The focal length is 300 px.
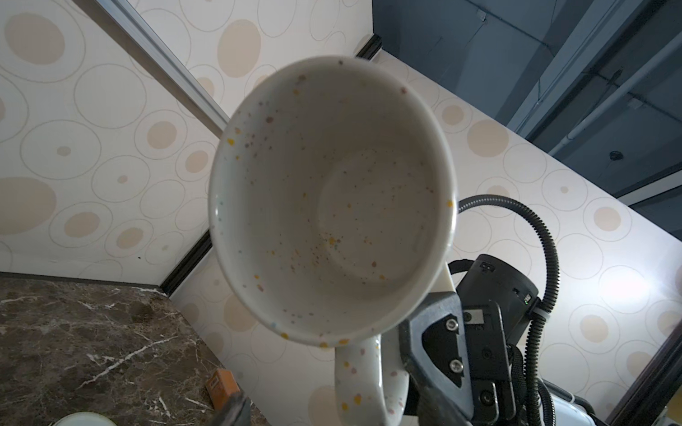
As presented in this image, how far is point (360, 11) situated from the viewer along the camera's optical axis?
851 millimetres

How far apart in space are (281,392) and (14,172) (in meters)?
0.676

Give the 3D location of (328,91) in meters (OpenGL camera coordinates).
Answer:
(-0.005, 0.040, -0.110)

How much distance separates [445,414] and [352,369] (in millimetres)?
35

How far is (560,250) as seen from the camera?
74.8 centimetres

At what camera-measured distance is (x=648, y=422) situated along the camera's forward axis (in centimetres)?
61.4

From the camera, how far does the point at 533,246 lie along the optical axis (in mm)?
760

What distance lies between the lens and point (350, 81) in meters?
0.103

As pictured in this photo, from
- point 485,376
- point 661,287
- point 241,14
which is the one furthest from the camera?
point 661,287

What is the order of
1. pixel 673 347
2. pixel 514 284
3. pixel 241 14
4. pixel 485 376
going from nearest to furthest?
1. pixel 485 376
2. pixel 514 284
3. pixel 241 14
4. pixel 673 347

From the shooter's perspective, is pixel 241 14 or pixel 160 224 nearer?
pixel 241 14

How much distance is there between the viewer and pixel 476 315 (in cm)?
19.9

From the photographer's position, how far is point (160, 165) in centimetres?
64.0

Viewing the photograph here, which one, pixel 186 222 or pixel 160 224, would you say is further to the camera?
pixel 186 222

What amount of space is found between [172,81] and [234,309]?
560mm

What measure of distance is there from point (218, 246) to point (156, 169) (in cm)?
63.1

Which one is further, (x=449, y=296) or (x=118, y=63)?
(x=118, y=63)

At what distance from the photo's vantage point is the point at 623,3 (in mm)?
1873

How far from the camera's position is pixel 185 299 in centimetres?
86.4

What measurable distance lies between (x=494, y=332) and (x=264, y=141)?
17.3 cm

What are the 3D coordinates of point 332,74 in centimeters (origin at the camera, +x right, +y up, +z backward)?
(-0.3, 4.2, -10.3)

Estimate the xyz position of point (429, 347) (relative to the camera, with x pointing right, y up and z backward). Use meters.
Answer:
(0.051, -0.074, -0.174)

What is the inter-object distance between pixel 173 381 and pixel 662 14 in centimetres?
321.8
